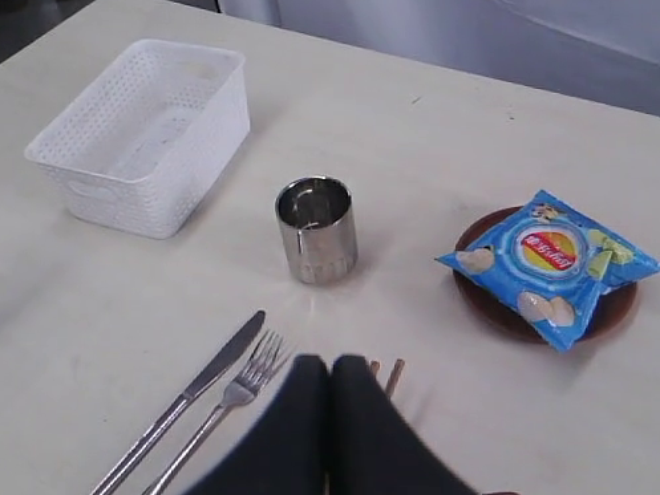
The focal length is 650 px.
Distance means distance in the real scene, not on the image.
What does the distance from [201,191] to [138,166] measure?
0.10 m

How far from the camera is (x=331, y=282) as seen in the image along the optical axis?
60.2cm

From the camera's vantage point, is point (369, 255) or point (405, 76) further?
point (405, 76)

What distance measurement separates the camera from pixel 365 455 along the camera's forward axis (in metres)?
0.08

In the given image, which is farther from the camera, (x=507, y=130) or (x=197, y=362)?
(x=507, y=130)

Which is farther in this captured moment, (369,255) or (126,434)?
(369,255)

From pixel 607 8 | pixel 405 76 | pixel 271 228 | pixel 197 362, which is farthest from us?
pixel 607 8

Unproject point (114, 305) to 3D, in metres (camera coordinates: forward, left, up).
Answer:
(0.611, 0.202, -0.055)

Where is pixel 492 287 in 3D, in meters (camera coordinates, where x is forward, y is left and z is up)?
(0.538, -0.132, -0.032)

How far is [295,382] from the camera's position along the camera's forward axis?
102 mm

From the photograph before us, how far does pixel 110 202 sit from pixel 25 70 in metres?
0.40

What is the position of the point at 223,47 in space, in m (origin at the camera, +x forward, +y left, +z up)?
(0.893, 0.146, 0.275)

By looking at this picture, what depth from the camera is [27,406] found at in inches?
21.53

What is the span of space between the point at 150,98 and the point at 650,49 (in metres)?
0.71

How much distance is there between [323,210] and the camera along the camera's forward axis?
23.50 inches

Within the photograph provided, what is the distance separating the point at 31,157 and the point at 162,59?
209mm

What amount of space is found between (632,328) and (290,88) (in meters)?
0.48

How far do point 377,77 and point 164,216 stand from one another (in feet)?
1.10

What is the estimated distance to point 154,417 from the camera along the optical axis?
52.9 centimetres

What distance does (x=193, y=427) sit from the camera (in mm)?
519

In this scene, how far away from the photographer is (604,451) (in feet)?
1.57

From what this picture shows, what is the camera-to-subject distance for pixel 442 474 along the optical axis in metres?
0.08

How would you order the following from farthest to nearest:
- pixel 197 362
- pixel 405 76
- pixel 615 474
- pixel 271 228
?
pixel 405 76 → pixel 271 228 → pixel 197 362 → pixel 615 474
